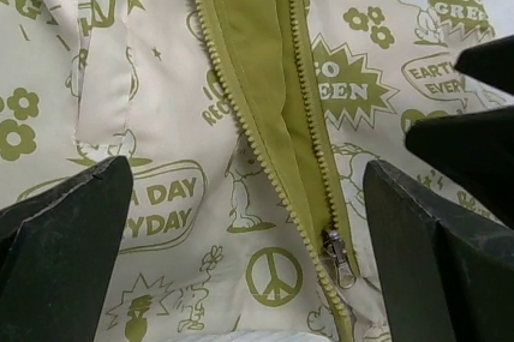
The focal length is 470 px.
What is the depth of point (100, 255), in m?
0.13
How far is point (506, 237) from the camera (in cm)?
8.5
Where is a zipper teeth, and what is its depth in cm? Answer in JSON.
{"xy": [323, 276], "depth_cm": 22.3}
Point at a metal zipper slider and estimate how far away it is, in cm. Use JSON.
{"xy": [334, 243], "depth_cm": 26.3}
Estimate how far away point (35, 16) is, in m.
0.21
